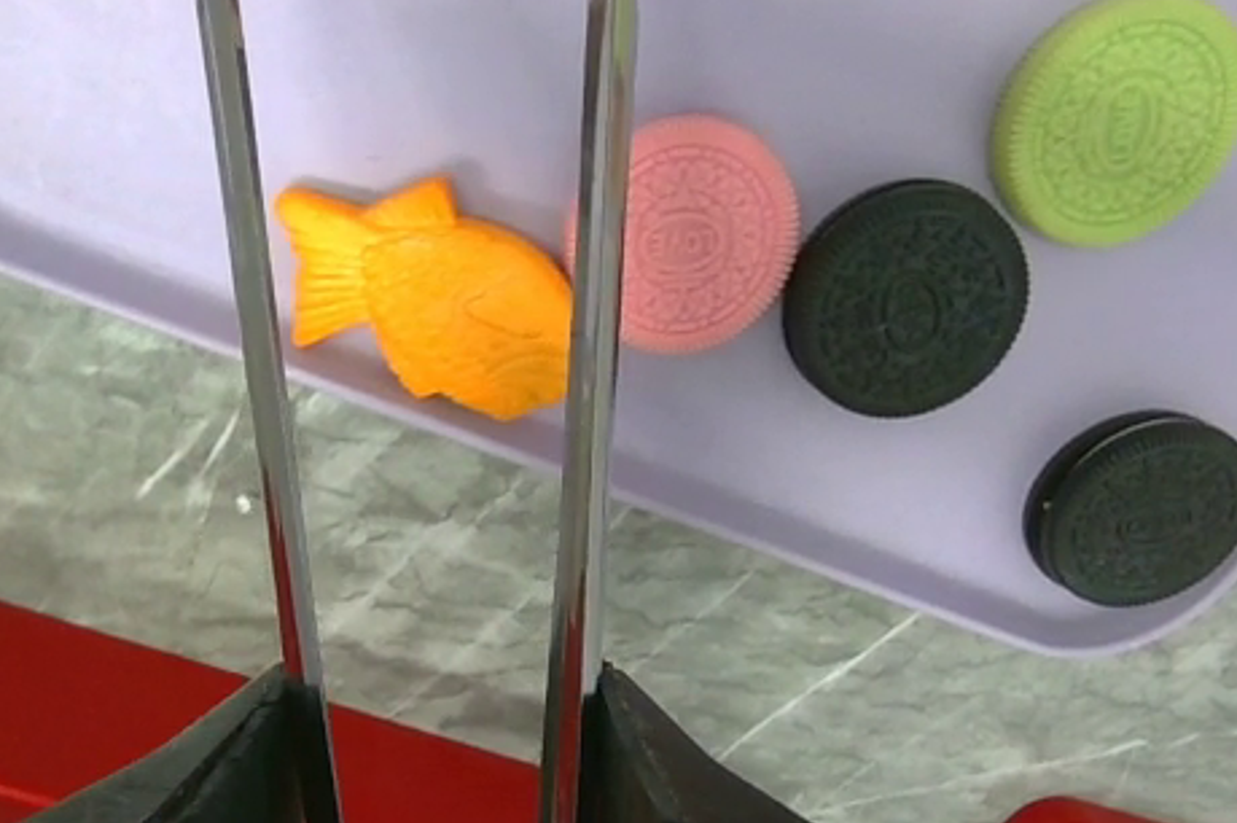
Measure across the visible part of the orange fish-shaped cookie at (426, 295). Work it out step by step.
Real size ≈ 3.9 cm
Edge pixels: (418, 185), (434, 394)
Size in pixels = √((434 - 418)² + (394 - 185)²) = 210 px
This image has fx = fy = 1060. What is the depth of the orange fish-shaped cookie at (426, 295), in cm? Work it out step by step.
Depth = focal length · real size / size in pixels = 1060 · 3.9 / 210 = 19.7 cm
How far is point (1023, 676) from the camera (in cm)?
27.2
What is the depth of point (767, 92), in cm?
19.2
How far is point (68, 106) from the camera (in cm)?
18.9
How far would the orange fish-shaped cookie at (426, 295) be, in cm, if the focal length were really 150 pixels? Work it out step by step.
Depth = focal length · real size / size in pixels = 150 · 3.9 / 210 = 2.8 cm
